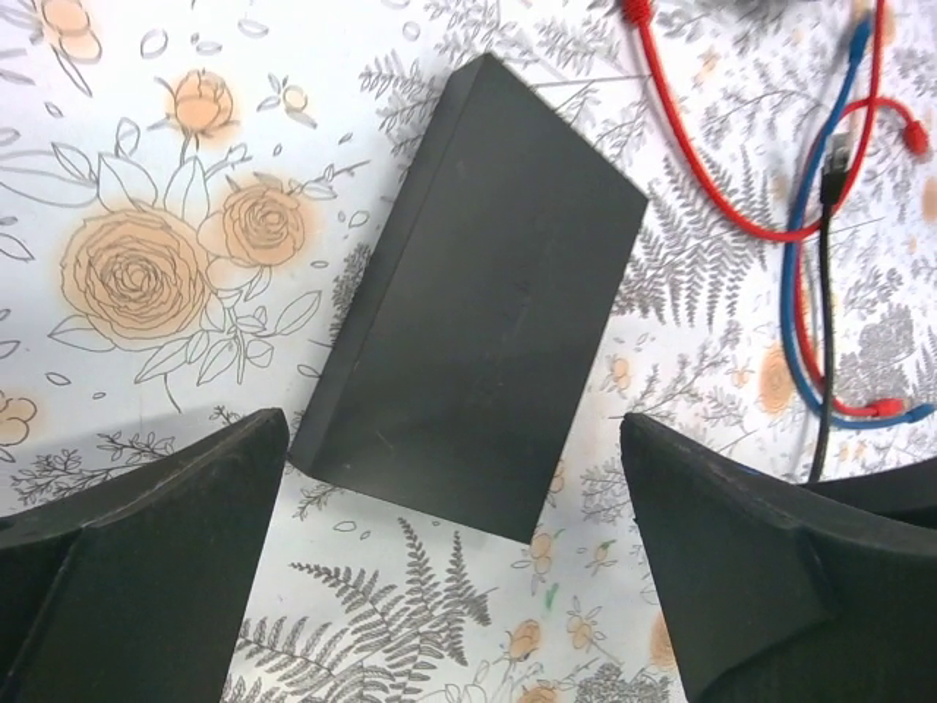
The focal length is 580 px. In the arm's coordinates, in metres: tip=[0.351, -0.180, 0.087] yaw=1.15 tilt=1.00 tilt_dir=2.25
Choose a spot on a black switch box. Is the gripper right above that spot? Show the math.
Black switch box: at (444, 403)
Where the gripper would land: (371, 408)
Gap right in the picture ≈ 0.028 m
Gap up in the picture ≈ -0.001 m
Picture right, in the arm's axes = (cos(yaw), sin(yaw)) = (cos(1.15), sin(1.15)) = (0.408, 0.913)
Picture up, in the arm's axes = (-sin(yaw), cos(yaw)) = (-0.913, 0.408)
Move = gap right × picture right + gap up × picture up = 0.028 × (0.408, 0.913) + (-0.001) × (-0.913, 0.408) = (0.012, 0.025) m
Goal = tip + move = (0.351, -0.180) + (0.012, 0.025) = (0.363, -0.155) m
Length of the move = √(0.012² + 0.025²) = 0.028 m
Lined up (within 0.02 m)? 0.028 ≥ 0.02, so no
